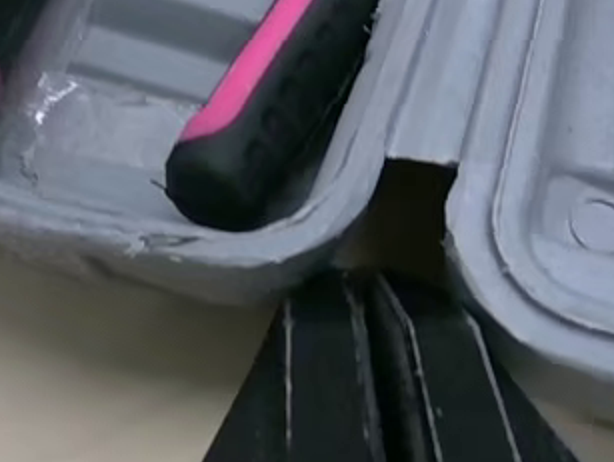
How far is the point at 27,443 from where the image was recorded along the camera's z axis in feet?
0.311

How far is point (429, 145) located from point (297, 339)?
28 millimetres

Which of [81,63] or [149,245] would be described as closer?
[149,245]

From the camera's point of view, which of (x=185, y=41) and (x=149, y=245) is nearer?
(x=149, y=245)

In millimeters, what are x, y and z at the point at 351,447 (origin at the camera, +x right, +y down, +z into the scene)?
(3, 17, 60)

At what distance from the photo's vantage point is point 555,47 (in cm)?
9.1

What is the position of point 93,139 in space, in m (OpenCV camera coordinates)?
(-0.027, -0.012, 0.101)

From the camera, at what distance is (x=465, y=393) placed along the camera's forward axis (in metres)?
0.065

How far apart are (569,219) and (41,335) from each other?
0.068m

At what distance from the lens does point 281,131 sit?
89 millimetres

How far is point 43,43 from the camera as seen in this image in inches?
4.12

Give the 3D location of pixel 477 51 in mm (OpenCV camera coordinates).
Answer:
(19, -21, 90)

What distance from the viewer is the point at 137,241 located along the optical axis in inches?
2.98

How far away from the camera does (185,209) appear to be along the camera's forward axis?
89mm

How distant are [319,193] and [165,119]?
3.0cm

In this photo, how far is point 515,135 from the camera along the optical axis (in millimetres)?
85

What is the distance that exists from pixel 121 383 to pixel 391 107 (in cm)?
4.7

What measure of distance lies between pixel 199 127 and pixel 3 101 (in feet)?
0.101

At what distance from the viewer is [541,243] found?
0.267ft
